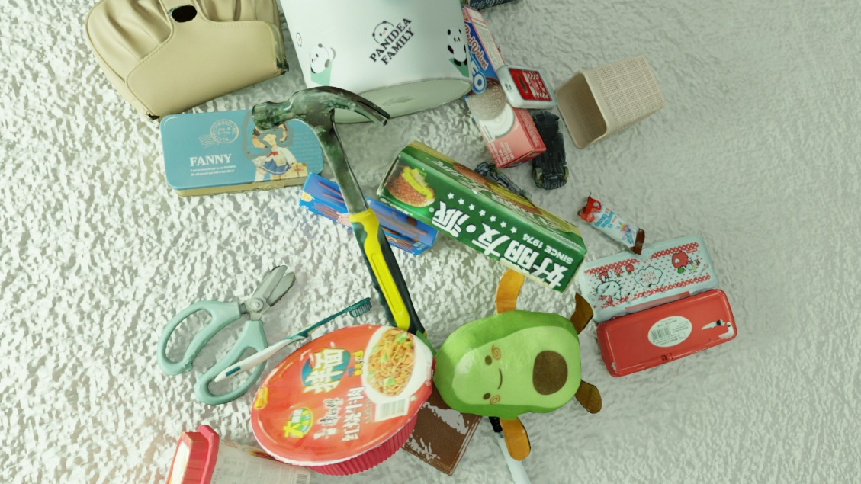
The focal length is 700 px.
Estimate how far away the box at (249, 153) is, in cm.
79.5
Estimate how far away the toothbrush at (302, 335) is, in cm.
78.6
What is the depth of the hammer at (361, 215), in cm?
75.5
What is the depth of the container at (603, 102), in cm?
94.5
